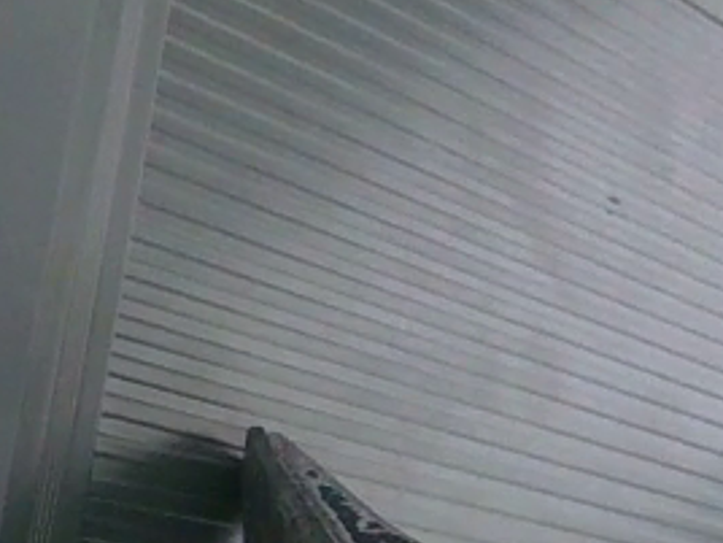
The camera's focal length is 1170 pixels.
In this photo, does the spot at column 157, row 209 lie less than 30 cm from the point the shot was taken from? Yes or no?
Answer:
yes
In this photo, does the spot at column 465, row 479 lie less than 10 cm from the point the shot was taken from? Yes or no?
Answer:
no
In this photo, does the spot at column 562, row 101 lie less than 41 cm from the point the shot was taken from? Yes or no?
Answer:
yes
